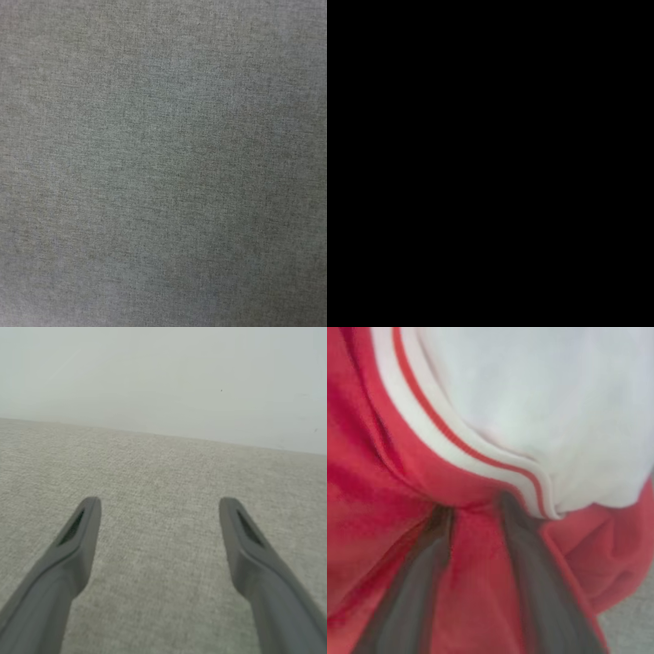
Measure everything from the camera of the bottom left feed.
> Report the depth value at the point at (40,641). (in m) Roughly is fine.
Around 0.06 meters.
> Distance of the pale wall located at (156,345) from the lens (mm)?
Around 404 millimeters.
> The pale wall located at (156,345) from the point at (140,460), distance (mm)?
Around 252 millimeters.
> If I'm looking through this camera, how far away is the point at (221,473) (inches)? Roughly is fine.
Around 8 inches.
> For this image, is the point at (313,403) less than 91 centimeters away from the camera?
Yes.
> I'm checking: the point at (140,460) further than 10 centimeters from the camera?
Yes.
